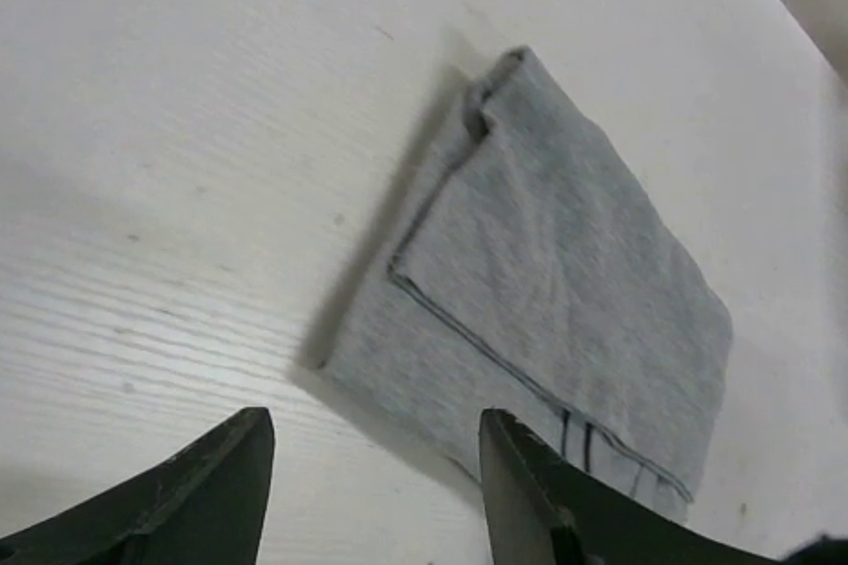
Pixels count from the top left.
Q1. Test item: indicate whether the clothes seen at (x=554, y=302) is located left or right of the gripper. Use a full sentence. It may not be in the frame, in which case answer N/A.
A1. In the photo, the clothes seen at (x=554, y=302) are found to the right of the gripper.

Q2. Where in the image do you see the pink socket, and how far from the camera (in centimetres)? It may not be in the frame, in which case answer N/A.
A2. N/A

